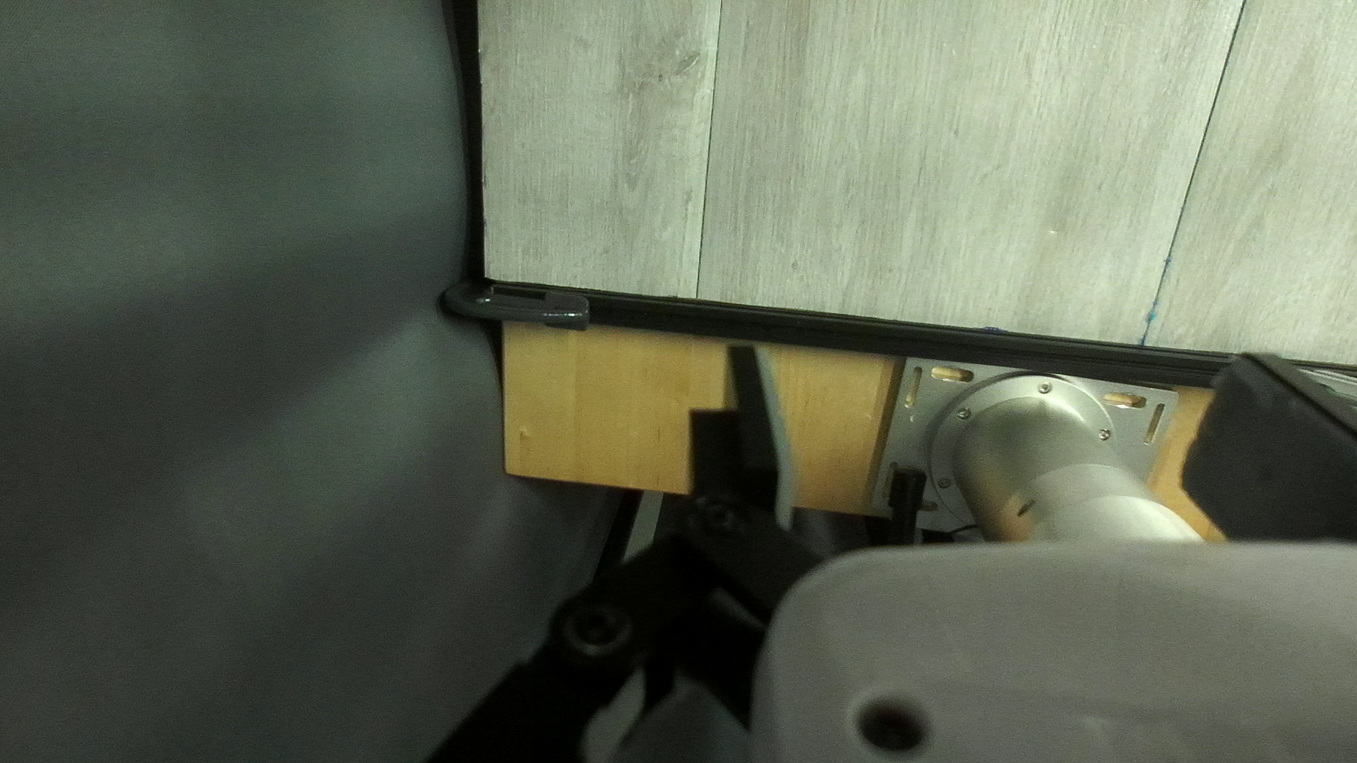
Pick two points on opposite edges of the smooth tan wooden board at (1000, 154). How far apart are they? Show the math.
True span ≈ 30.3 cm
Endpoints: (712, 129), (1190, 171)
Span in pixels = √((1190 − 712)² + (171 − 129)²) = 480 px
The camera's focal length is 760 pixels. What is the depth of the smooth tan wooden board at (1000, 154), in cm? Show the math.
Depth = focal length × true span ÷ span in pixels = 760 × 30.3 ÷ 480 = 48.0 cm
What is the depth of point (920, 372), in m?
0.538
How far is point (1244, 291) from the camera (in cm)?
49.9
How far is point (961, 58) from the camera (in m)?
0.472
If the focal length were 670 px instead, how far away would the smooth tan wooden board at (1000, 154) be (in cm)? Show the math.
Depth = focal length × true span ÷ span in pixels = 670 × 30.3 ÷ 480 = 42.3 cm
